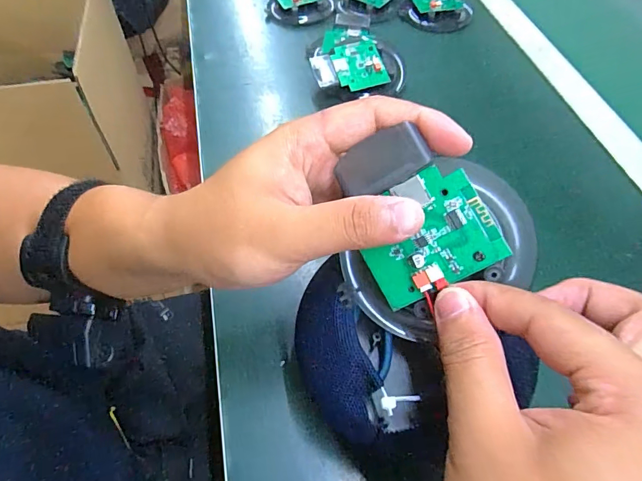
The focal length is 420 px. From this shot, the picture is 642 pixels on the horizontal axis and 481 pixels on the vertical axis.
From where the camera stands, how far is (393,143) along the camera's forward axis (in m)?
0.200

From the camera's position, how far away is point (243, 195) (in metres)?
0.195

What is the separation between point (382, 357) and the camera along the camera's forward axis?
224 millimetres

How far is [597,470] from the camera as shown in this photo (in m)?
0.119

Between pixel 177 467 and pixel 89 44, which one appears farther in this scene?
pixel 89 44

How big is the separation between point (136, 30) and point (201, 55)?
1.786 feet

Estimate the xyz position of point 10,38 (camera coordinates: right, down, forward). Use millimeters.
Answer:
(-632, -413, 810)

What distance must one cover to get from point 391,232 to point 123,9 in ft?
3.115

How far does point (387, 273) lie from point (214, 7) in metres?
0.532

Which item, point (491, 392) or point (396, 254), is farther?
point (396, 254)

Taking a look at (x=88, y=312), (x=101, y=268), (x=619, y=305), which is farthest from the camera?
(x=88, y=312)

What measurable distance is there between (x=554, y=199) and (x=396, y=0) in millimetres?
336

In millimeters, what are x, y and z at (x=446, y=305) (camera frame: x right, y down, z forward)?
(55, 28, 186)

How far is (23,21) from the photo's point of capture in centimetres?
78.3

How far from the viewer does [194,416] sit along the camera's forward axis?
1.404 feet

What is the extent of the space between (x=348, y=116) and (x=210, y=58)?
1.239ft

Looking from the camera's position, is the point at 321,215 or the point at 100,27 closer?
the point at 321,215

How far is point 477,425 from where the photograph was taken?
14.5cm

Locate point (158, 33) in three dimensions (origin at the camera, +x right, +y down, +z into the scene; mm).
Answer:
(-385, -491, 963)

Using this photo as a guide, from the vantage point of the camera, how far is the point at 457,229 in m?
0.198

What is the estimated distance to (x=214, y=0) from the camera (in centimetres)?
58.1

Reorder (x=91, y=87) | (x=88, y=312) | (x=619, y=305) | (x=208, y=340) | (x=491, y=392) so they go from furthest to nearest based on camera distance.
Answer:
(x=91, y=87), (x=208, y=340), (x=88, y=312), (x=619, y=305), (x=491, y=392)

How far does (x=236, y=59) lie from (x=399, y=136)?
1.269 feet
